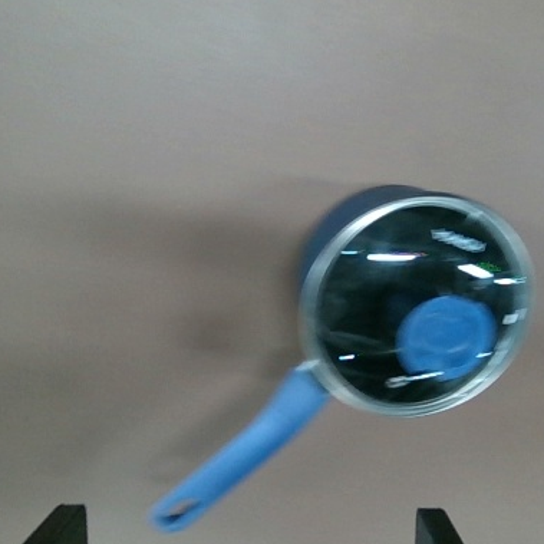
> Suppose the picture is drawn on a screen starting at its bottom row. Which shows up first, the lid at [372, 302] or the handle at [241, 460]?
the handle
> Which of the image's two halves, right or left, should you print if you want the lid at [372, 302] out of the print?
left
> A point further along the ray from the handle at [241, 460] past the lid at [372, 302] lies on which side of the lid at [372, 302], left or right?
right
